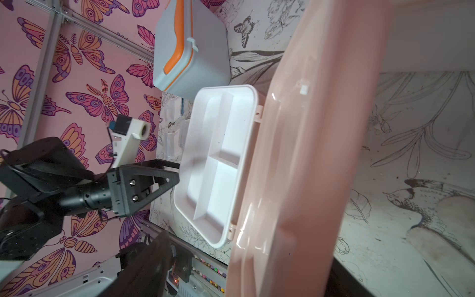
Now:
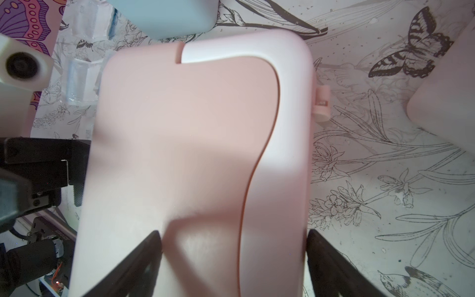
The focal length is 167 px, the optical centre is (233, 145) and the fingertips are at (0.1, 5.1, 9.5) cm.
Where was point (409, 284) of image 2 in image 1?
[414, 194]
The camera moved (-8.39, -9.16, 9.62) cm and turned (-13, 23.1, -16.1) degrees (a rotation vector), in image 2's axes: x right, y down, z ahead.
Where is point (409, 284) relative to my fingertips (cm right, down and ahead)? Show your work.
In image 1: (414, 194)
Lens distortion: small
Corrected for the turn = (414, 194) rotated by (13, -23.1, 16.1) degrees = (294, 174)
Shift in x = 294 − 409 = -115 px
Pixels from centre = 294 − 233 = 61 px
Depth = (focal length × move right − pixels from centre × move ahead) ÷ shift = (167 × (-8.39) − 61 × 9.62) ÷ (-115) = (-1401.13 − 586.82) ÷ (-115) = -1987.95 ÷ (-115) = 17.3 cm
Right of the camera ≈ 18.3 cm
Down from the camera ≈ 13.4 cm
Offset = (right, down, depth) − fingertips = (18.3, 13.4, 17.3) − (0.1, 5.1, 9.5) = (18.2, 8.3, 7.8) cm
Between the fingers? no
